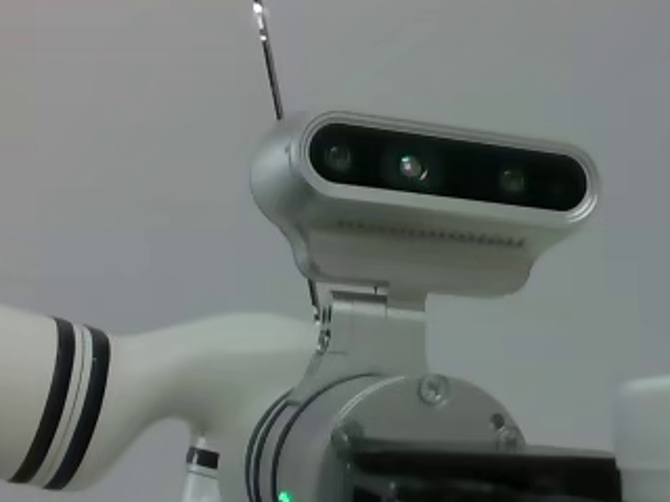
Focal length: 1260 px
The distance from the camera to pixel (214, 266) is 75 centimetres.
Pixel (63, 362) sits 41 centimetres from the camera.
From where the picture was taken, pixel (95, 231) is about 75 centimetres away.
The distance separating pixel (336, 318) and pixel (63, 362) is roughly 11 centimetres.
The vector from pixel (310, 76) to pixel (214, 266) has a length of 13 centimetres.
From where the picture was taken, pixel (86, 90) is about 75 centimetres away.
Measured point to point, pixel (164, 197) and pixel (86, 90) are 7 centimetres apart.
